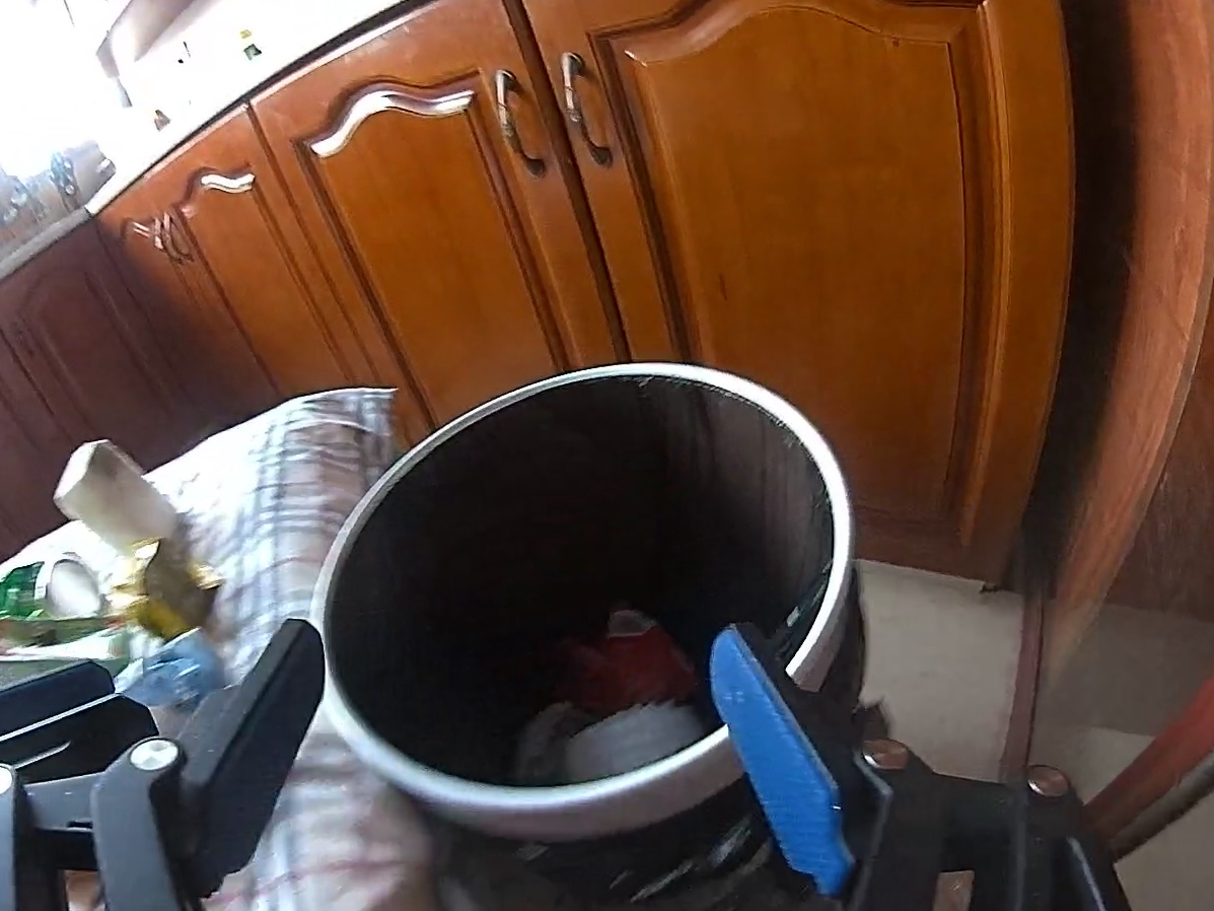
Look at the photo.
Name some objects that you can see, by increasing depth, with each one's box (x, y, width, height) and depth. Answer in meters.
- blue plastic wrapper: [116, 630, 112, 83]; 0.210 m
- yellow wrapper: [109, 539, 113, 102]; 0.264 m
- black trash can: [312, 364, 552, 508]; 0.301 m
- red wrapper: [561, 610, 136, 108]; 0.327 m
- wooden cabinet: [98, 111, 271, 313]; 0.987 m

